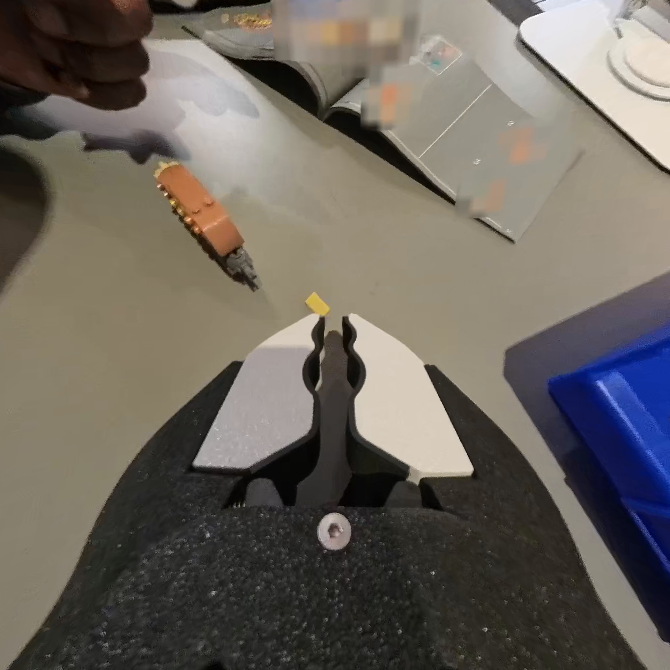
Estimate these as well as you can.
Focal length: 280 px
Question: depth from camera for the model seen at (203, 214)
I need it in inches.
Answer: approx. 5.9 in

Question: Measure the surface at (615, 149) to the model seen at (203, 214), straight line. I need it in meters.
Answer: approx. 0.340 m

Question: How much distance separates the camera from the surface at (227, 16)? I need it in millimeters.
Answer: approx. 267 mm

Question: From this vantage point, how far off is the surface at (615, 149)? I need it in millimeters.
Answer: approx. 243 mm

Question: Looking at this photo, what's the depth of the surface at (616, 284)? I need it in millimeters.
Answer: approx. 203 mm

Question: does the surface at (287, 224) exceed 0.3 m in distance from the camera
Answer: no

